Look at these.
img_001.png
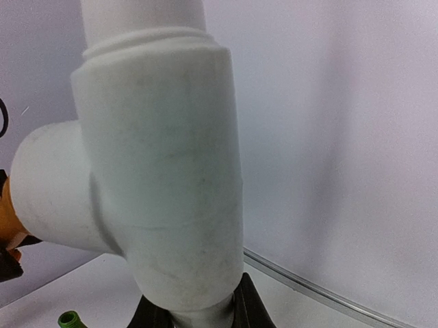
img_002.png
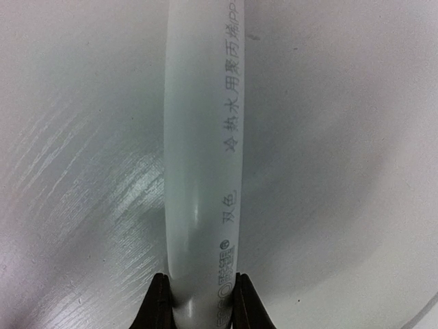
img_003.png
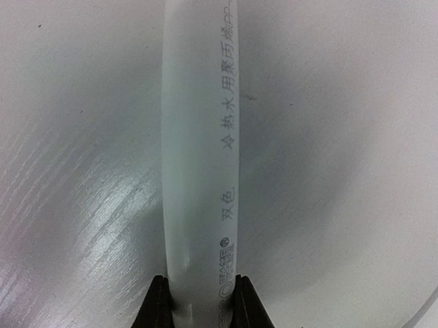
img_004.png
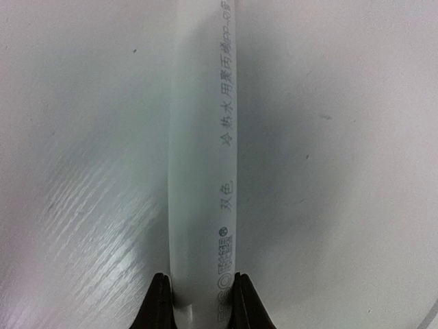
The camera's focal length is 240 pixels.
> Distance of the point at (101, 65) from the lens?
9.8 centimetres
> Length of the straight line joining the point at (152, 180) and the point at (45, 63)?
8.6 centimetres
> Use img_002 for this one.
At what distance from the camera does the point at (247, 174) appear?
9.3 centimetres
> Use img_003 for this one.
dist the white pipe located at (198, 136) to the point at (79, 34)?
7.0 centimetres
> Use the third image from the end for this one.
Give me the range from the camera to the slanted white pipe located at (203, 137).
7.3 centimetres
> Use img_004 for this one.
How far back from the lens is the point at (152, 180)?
10.1 centimetres
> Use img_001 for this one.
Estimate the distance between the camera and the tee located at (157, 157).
5.0 centimetres
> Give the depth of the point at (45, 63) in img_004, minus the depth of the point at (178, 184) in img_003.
2.1 centimetres
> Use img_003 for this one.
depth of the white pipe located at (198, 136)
7.1 centimetres
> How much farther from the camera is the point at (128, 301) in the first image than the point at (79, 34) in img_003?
38.9 centimetres
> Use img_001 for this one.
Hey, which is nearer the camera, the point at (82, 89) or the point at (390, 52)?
the point at (82, 89)
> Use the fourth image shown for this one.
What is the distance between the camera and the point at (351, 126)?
11.1 centimetres
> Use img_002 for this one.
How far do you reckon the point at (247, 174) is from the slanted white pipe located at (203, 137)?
2.9 centimetres
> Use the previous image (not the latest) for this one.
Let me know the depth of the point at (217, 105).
7.1 centimetres
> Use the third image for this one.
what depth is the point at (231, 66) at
7.3 centimetres
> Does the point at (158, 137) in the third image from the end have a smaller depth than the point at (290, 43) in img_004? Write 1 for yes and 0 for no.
1
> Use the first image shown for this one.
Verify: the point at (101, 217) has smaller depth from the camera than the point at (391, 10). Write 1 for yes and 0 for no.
1
